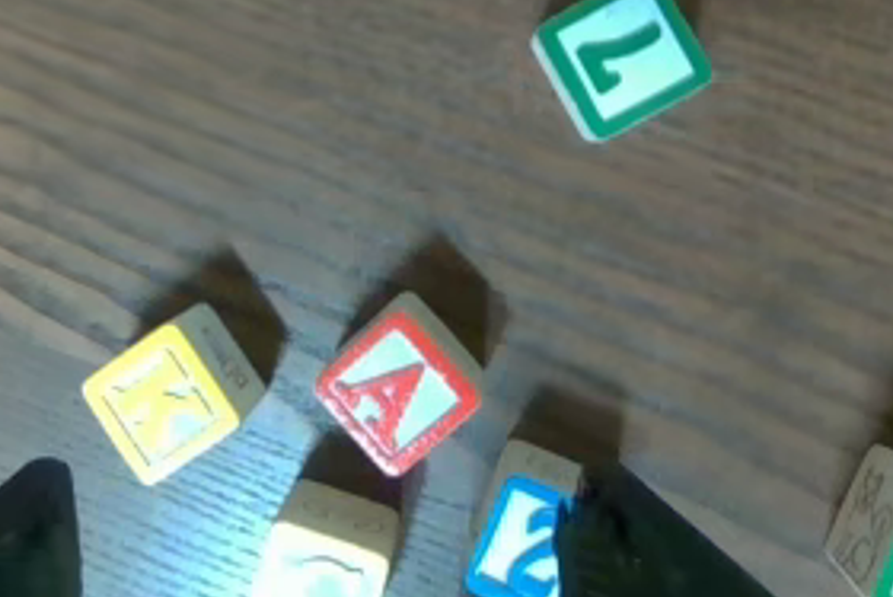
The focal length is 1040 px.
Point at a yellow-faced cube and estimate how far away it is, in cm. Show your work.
Location: (170, 394)
Opposite edges: (109, 437), (241, 349)
Span in the image = sqrt((241 - 109)^2 + (437 - 349)^2) = 159 px
Actual span: about 3.9 cm
Depth = focal length * actual span / span in the image = 1040 * 3.9 / 159 = 25.5 cm
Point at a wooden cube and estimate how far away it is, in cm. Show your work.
Location: (320, 582)
Opposite edges: (262, 556), (381, 592)
Span in the image = sqrt((381 - 262)^2 + (592 - 556)^2) = 124 px
Actual span: about 2.9 cm
Depth = focal length * actual span / span in the image = 1040 * 2.9 / 124 = 24.3 cm
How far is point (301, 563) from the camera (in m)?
0.24
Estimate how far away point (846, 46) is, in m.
0.25
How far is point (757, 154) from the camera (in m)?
0.26
